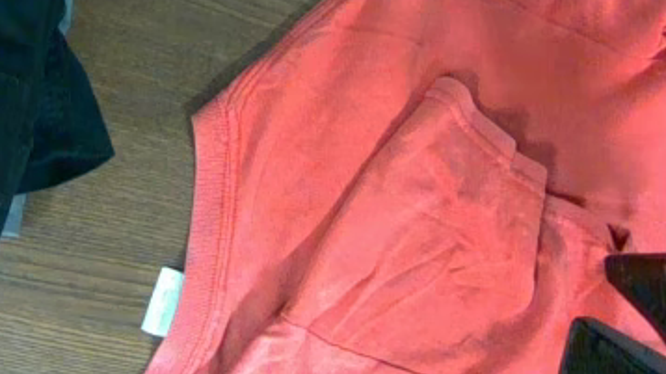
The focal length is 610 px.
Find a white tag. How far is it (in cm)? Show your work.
Pixel: (162, 302)
Endpoints: (152, 336), (174, 269)
Size in the image = sqrt((174 - 152)^2 + (336 - 269)^2) = 71 px
Actual size: about 3.6 cm
Distance from the camera = focal length * actual size / size in the image = 610 * 3.6 / 71 = 30.9 cm
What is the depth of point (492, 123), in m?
0.34
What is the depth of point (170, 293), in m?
0.31
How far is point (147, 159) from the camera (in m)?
0.32
